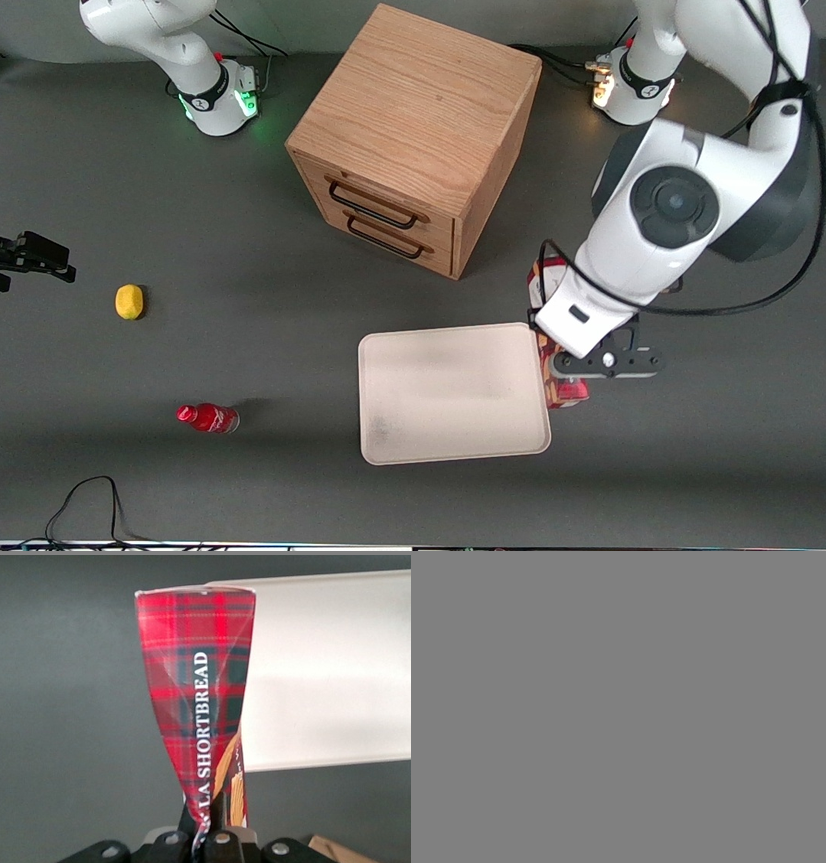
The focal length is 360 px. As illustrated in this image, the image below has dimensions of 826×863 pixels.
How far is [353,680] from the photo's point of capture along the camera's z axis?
19.49 inches

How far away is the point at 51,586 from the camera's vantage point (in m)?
0.50

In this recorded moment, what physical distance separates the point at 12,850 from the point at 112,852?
0.54 m

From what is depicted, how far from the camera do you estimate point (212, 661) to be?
0.392ft

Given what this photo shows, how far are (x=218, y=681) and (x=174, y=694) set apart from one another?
1.5 cm

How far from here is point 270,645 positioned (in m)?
0.49

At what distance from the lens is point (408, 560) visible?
0.47 metres

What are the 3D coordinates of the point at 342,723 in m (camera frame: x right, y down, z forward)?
(0.197, 0.021, 0.504)

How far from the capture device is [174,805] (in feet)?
1.76

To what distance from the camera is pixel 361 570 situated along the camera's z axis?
1.559ft

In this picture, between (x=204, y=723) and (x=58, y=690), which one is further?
(x=58, y=690)

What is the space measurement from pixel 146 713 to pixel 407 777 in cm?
39.5

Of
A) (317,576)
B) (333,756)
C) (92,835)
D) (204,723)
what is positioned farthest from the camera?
(92,835)

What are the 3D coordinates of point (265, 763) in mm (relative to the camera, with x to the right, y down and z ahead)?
(88, 79, 517)

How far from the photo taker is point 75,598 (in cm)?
50.2

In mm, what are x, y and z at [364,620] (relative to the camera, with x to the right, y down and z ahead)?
(224, -125, 483)

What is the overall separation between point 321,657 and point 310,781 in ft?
0.59

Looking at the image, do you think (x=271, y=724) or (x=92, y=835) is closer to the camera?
(x=271, y=724)

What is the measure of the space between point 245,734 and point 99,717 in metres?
0.21

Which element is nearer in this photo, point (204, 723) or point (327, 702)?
point (204, 723)

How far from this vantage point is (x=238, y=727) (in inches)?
4.96

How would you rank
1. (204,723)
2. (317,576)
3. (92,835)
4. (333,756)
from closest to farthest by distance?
(204,723), (317,576), (333,756), (92,835)

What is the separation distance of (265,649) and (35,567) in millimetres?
338
